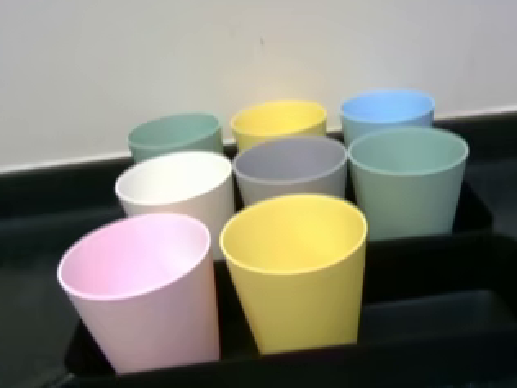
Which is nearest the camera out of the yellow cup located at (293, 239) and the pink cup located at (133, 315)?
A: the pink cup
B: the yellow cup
A
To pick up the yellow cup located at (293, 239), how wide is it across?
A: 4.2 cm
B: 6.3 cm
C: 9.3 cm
B
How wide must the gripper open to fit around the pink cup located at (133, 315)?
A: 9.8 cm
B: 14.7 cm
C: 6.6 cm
C
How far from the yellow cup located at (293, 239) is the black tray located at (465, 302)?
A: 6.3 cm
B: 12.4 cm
B
